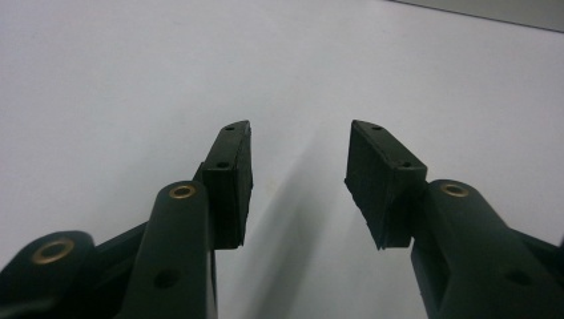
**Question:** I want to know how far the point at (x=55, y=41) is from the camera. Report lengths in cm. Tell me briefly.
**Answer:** Depth: 16.6 cm.

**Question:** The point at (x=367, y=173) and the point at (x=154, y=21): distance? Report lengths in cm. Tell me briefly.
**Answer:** 16.7 cm or so.

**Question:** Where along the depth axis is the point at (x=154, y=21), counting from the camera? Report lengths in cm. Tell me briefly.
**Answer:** Somewhere near 18.0 cm.

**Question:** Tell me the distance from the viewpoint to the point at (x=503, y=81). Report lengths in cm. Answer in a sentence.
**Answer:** That's 17.6 cm.

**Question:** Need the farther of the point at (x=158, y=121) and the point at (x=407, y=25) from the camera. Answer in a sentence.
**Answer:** The point at (x=407, y=25) is deeper.

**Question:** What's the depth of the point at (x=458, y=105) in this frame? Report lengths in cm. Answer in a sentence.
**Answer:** I'd estimate 16.4 cm.

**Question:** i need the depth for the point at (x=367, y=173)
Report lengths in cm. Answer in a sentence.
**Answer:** The camera is 8.8 cm from the point at (x=367, y=173).

